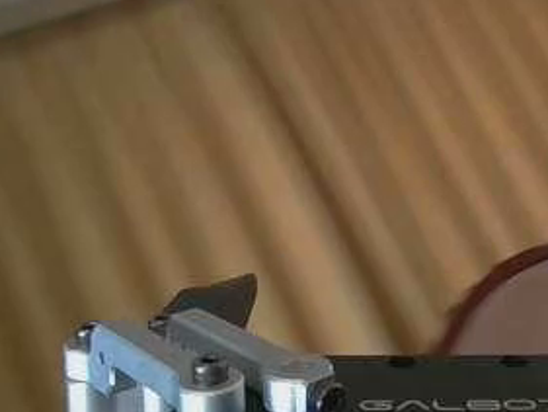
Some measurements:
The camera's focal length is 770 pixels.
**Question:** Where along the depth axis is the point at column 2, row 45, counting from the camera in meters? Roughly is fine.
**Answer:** 1.7 m

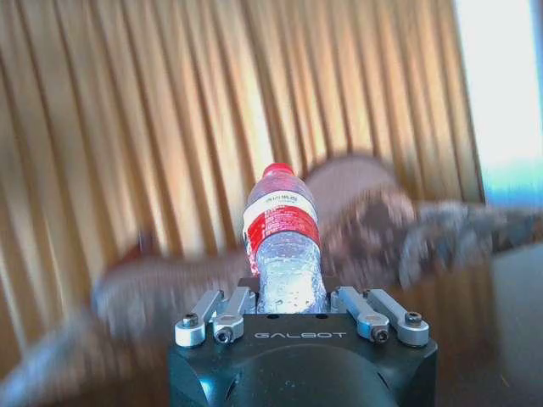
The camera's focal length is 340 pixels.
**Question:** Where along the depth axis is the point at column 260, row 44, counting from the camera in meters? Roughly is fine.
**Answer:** 2.2 m

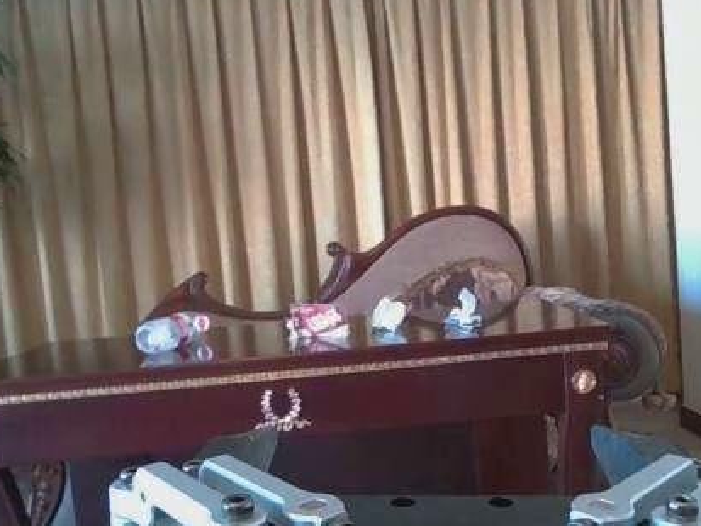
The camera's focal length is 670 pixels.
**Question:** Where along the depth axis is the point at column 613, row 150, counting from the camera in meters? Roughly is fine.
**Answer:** 3.3 m

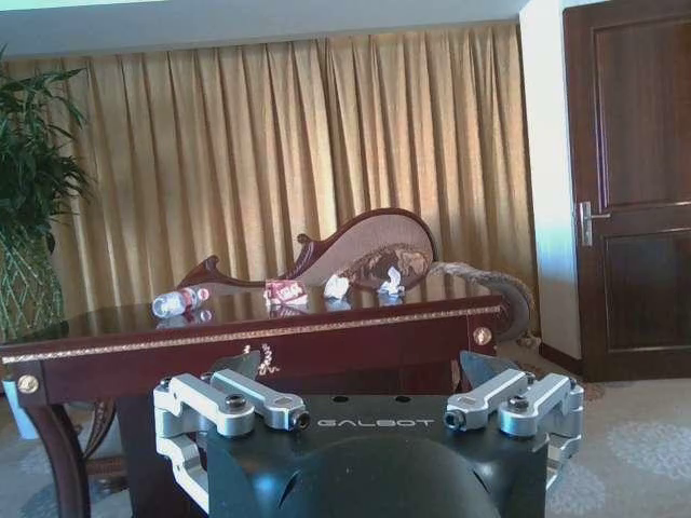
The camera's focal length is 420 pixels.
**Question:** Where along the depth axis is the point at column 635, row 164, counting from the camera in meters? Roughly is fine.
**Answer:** 2.2 m

